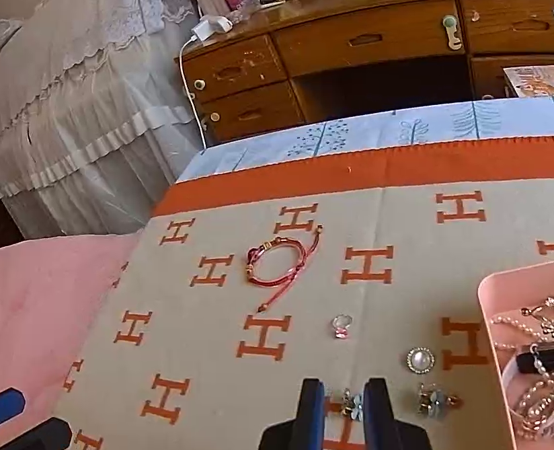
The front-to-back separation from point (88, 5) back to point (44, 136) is 28.3 centimetres.
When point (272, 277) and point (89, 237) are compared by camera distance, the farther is point (89, 237).
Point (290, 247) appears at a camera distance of 41.5 centimetres.
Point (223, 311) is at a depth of 38.8 centimetres.
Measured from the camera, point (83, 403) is 37.6 centimetres away.
